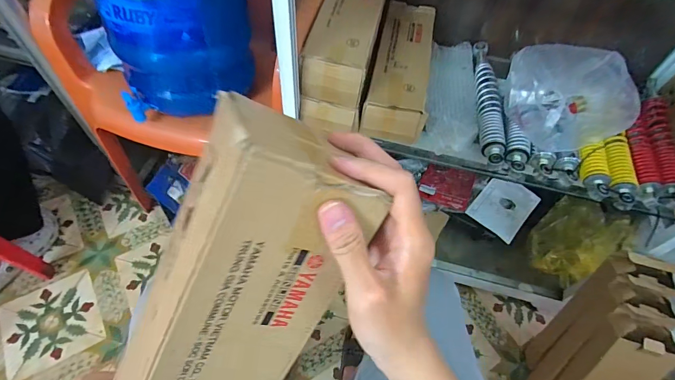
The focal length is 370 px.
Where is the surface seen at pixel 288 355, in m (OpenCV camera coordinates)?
(-0.038, 0.130, 0.285)

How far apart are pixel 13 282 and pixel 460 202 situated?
3.772 ft

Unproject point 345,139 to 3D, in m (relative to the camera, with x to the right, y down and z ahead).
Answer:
(0.006, -0.036, 0.263)

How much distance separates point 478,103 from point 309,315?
2.029 ft

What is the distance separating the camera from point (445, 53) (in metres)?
0.816

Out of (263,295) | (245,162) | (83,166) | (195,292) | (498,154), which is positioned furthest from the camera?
(83,166)

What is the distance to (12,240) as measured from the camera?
883 millimetres

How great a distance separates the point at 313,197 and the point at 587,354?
2.566ft

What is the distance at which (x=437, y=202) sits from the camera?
960mm

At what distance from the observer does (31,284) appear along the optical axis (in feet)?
3.129

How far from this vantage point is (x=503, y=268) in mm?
1010

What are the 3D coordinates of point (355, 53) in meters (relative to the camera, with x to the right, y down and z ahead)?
(0.029, -0.215, 0.590)

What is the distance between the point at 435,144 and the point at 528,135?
6.62 inches

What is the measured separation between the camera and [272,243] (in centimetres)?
22.7

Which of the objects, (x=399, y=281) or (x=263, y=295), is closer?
(x=399, y=281)

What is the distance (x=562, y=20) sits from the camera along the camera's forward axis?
79.9 centimetres

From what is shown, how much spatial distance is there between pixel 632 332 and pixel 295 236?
72.7 cm

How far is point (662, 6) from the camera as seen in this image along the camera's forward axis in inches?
27.20

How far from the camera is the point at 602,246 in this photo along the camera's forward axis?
92.6 centimetres

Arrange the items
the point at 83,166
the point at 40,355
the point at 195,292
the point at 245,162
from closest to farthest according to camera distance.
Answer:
the point at 245,162, the point at 195,292, the point at 40,355, the point at 83,166

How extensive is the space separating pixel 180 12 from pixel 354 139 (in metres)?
0.524

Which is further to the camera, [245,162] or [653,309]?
[653,309]
